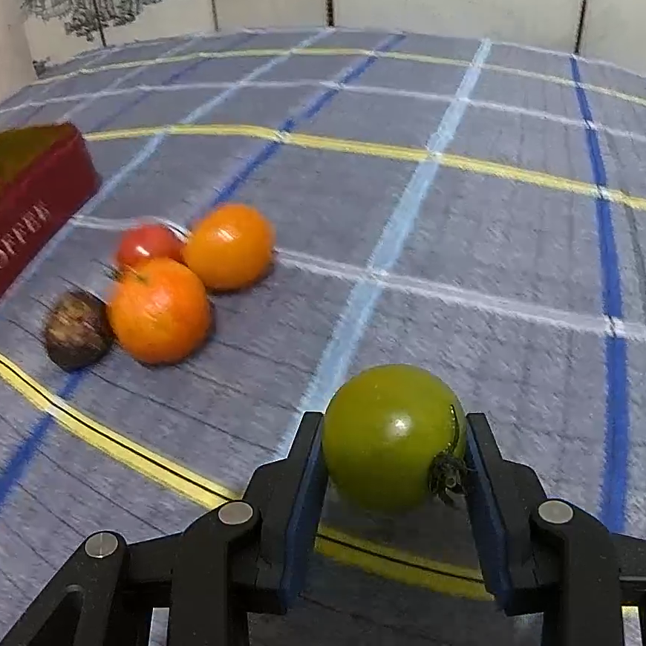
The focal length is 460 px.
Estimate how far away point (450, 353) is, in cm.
16.7
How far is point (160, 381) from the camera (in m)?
0.156
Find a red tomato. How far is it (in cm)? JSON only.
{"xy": [145, 242], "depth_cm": 17.4}
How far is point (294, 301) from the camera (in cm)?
18.4
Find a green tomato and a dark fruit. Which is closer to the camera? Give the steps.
Green tomato: at (393, 419), depth ≈ 9.3 cm
Dark fruit: at (79, 335), depth ≈ 15.1 cm
Compare the depths: 9.3 < 15.1
Closer to the camera: green tomato
